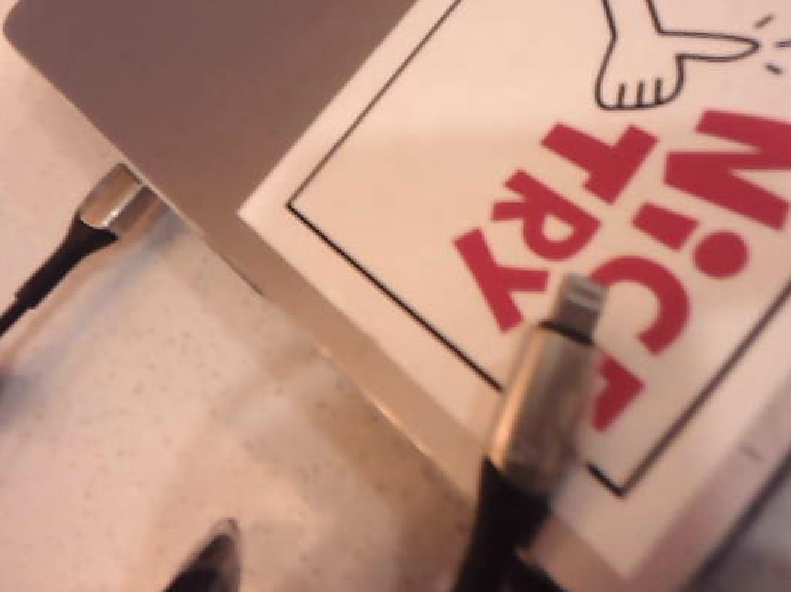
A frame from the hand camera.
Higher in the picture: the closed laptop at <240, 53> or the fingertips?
The closed laptop at <240, 53>

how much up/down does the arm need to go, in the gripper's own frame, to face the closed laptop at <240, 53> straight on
Up: 5.0 centimeters

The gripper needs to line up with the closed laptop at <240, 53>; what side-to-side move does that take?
Left: 3.3 centimeters

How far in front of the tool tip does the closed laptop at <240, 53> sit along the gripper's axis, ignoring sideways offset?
8.8 centimeters

